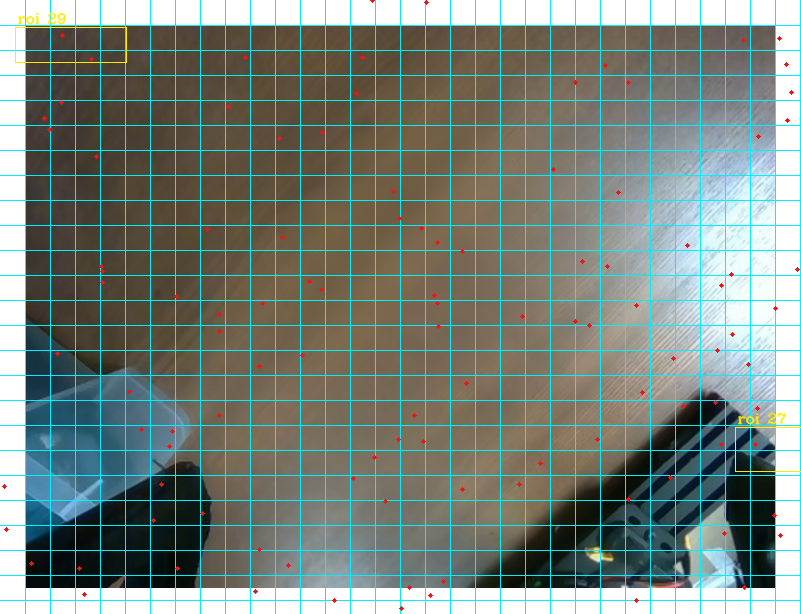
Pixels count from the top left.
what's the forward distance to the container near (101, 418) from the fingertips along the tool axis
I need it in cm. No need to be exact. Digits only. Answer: 22
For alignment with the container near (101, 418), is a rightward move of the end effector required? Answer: No.
